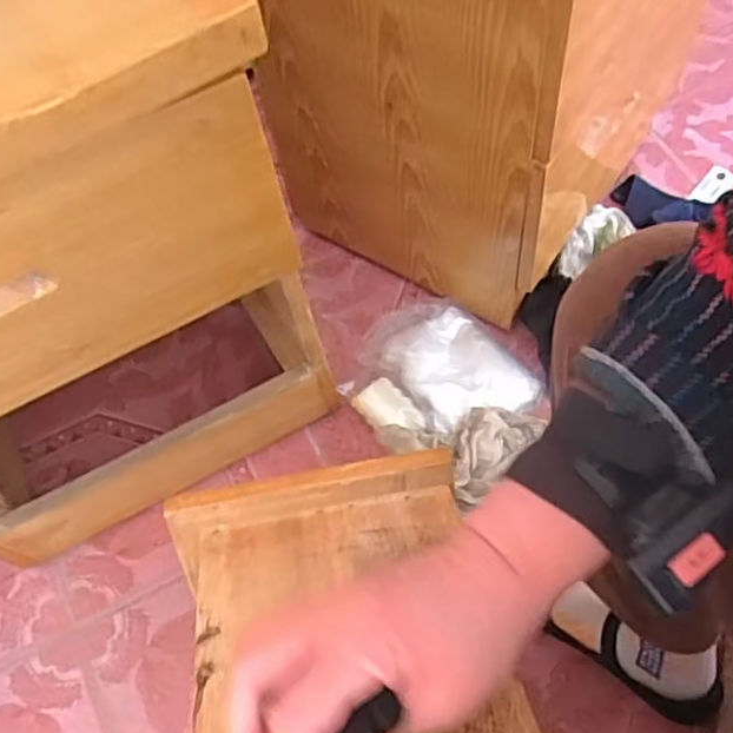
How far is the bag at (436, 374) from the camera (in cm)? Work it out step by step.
Edges: (352, 397), (546, 395)
Actual size ≈ 22.1 cm
Size in the image = √((546 - 352)² + (397 - 395)²) = 194 px
Focal length ≈ 750 px
Distance = focal length × actual size / size in the image = 750 × 22.1 / 194 = 85.4 cm
